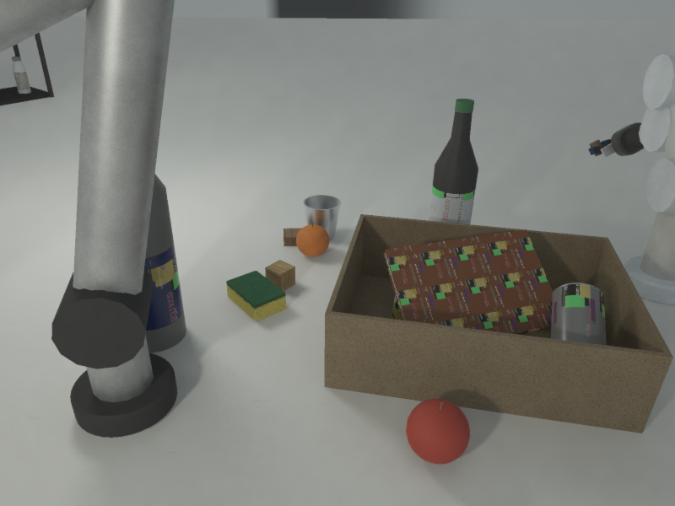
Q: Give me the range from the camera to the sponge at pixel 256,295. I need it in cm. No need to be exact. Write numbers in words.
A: Eighty-six centimetres
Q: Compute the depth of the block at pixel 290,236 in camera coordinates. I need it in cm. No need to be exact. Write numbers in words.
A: One hundred seven centimetres
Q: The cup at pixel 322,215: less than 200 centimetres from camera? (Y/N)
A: Y
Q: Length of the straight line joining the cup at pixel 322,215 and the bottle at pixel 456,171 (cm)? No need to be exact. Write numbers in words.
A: Twenty-seven centimetres
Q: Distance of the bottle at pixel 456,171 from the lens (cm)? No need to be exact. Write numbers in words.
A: Ninety-two centimetres
